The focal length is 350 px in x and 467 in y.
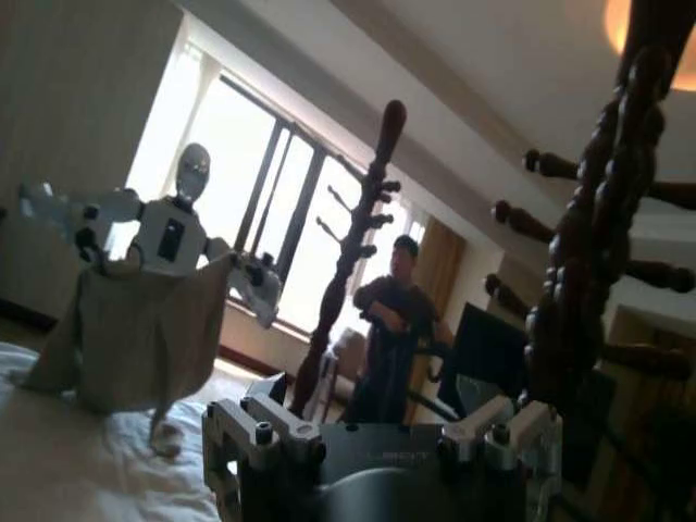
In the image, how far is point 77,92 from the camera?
2.800 m

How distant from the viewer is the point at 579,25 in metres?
1.811

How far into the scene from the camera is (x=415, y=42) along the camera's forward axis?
2.540 meters

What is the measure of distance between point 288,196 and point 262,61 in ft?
5.454

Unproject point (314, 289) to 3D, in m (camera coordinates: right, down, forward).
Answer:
(-0.508, 0.236, 4.780)

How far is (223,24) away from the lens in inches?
118.37

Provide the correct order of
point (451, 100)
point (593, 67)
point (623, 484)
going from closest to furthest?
point (593, 67) < point (451, 100) < point (623, 484)

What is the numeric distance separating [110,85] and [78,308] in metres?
2.377

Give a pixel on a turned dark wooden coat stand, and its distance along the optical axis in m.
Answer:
(353,239), 1.302 m

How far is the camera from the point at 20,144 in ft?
8.709

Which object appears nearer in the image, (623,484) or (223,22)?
(223,22)

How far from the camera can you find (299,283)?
4.759m

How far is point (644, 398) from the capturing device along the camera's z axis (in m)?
4.284

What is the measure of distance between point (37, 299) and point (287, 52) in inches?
98.67

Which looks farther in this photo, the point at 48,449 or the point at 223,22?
the point at 223,22

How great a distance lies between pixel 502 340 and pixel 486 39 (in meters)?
2.556

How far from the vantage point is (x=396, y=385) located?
2578mm

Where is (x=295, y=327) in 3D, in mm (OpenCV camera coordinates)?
(-765, 616, 4734)
